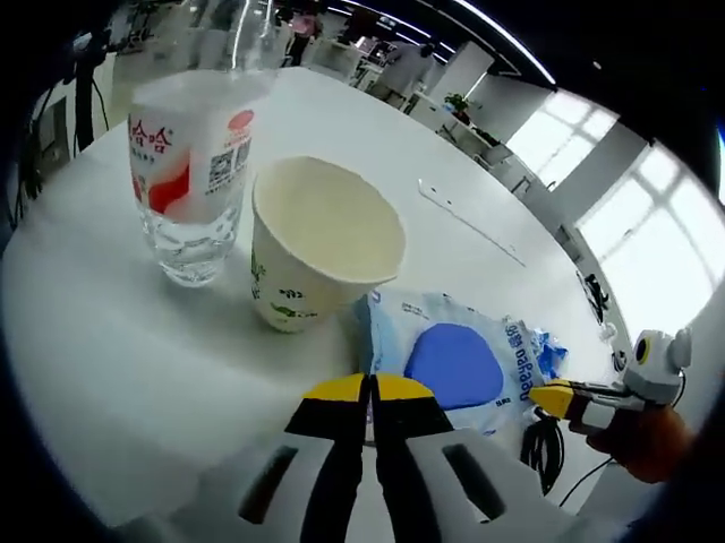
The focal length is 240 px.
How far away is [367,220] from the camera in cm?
11.7

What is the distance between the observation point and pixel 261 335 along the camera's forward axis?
0.129m

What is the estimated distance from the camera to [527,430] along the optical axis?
0.182m

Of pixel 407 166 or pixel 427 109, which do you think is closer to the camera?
pixel 407 166

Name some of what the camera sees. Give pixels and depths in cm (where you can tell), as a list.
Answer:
- white wipes pack [458,364]: 16.6 cm
- paper cup [317,255]

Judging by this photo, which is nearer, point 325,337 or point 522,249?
point 325,337

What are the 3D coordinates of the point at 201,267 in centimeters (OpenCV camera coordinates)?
(-9.4, -0.1, 10.9)

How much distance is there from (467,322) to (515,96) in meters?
5.792

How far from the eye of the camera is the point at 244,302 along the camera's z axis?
0.135 metres

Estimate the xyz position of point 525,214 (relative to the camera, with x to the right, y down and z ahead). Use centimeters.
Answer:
(63.1, -22.6, 81.1)

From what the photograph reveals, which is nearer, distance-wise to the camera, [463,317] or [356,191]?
[356,191]

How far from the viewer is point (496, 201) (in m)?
0.614

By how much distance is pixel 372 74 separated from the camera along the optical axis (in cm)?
208.5

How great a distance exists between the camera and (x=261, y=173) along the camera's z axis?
0.088 m

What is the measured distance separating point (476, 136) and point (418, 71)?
1.336 m

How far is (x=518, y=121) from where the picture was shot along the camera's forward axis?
3.311m

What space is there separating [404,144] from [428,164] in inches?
2.84

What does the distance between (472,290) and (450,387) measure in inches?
5.85
